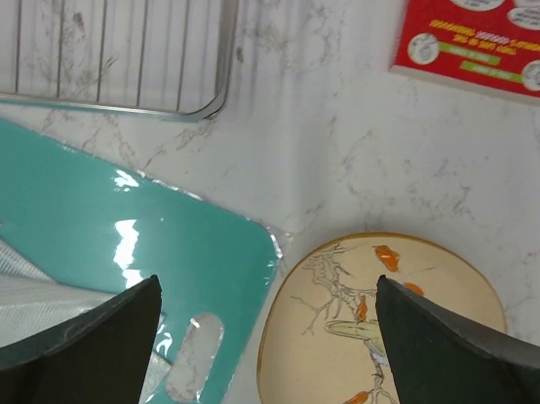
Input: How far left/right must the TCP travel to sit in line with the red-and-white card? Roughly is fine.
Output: 16 centimetres right
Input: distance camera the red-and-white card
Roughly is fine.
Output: Roughly 29 centimetres
